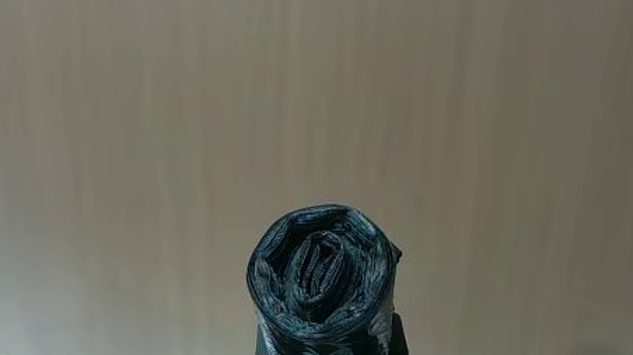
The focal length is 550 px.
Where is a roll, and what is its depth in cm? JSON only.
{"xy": [322, 316], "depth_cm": 12.4}
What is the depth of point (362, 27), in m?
0.40
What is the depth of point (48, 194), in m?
0.47
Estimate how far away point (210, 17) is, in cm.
40.7
